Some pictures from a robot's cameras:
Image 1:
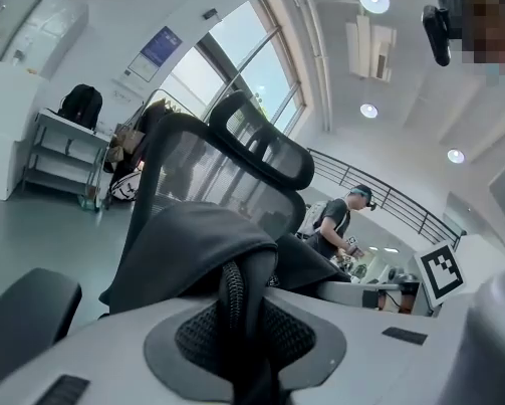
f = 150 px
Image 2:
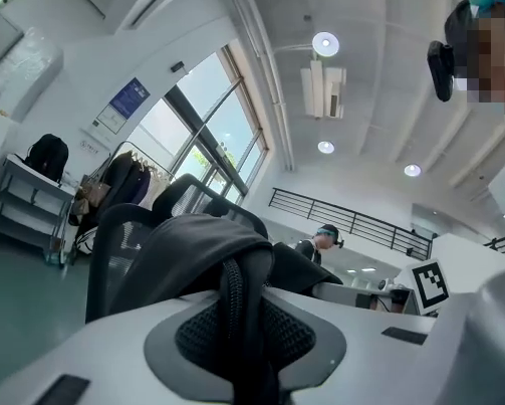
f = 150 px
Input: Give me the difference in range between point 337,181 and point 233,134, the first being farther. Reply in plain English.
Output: Point 337,181 sits deeper in the scene than point 233,134, by 1.63 m.
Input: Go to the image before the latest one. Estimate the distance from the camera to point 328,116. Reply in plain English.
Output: The distance between the camera and point 328,116 comes out to 4.68 m.
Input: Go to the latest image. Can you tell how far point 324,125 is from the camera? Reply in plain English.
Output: In camera coordinates, point 324,125 has a depth of 4.73 m.
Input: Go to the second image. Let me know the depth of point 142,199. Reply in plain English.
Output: As far as I can tell, point 142,199 is 1.54 m from the camera.
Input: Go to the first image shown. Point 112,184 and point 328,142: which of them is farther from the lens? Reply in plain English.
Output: Of point 112,184 and point 328,142, the more remote from the camera is point 328,142.
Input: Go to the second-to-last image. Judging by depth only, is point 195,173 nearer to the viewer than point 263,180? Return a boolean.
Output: True
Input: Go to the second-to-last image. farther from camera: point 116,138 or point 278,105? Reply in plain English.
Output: Of point 116,138 and point 278,105, the more distant from the viewpoint is point 278,105.
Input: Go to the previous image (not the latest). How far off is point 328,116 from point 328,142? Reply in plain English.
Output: A string stretched from point 328,142 to point 328,116 would measure 0.96 m.
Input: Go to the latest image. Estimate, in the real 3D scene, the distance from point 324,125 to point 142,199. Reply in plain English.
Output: A string stretched from point 324,125 to point 142,199 would measure 5.55 m.
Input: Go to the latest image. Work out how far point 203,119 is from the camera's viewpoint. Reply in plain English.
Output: The camera is separated from point 203,119 by 2.68 m.
